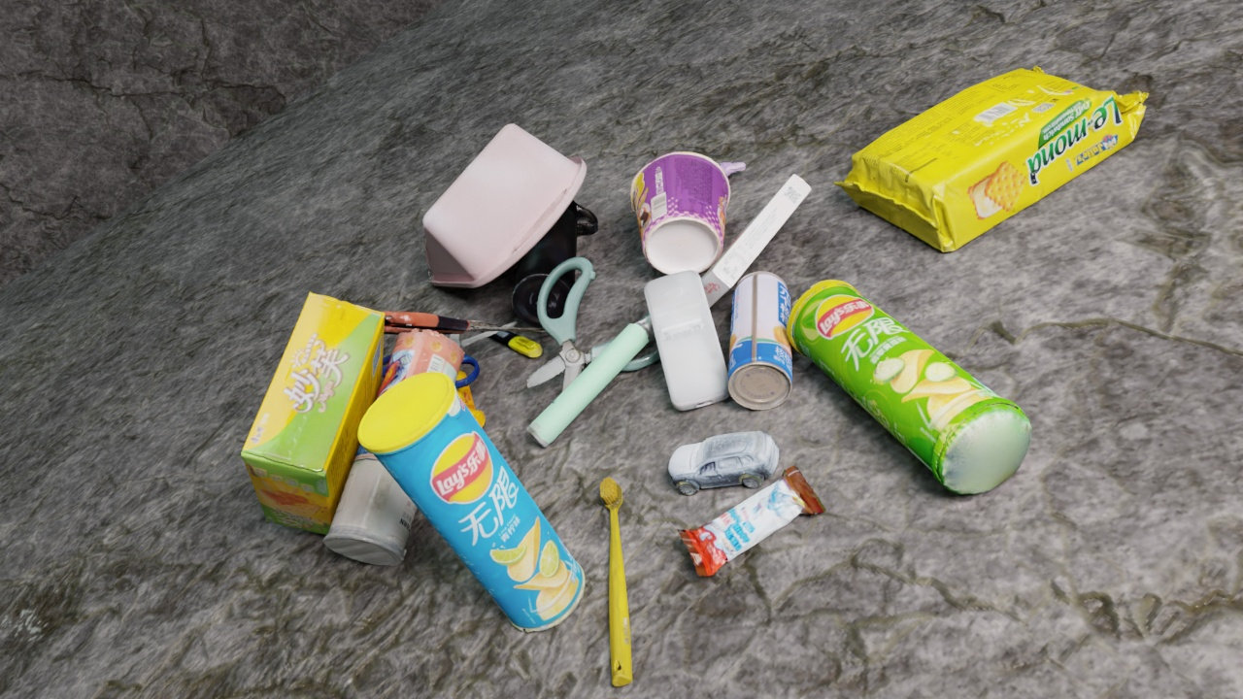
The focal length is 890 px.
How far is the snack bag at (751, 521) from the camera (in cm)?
65.2
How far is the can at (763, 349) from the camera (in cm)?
78.6
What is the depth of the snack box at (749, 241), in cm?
89.2
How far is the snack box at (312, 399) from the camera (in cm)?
81.5
